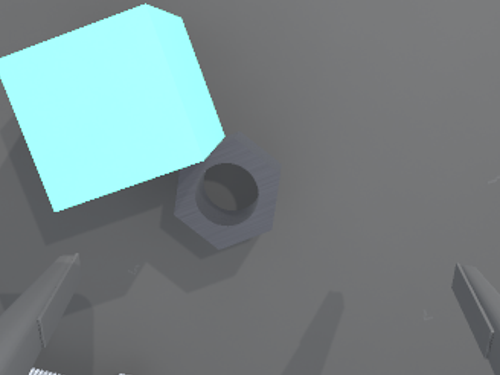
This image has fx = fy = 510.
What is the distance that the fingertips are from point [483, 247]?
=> 7.4 centimetres.
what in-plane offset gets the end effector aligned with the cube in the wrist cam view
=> Go 3.3 centimetres left and 2.9 centimetres up.
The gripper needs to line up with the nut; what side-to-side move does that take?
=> Just about 1.3 centimetres left.
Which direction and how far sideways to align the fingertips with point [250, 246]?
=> I'd say 0.5 centimetres left.
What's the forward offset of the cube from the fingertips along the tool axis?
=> I'd say 1.8 centimetres.
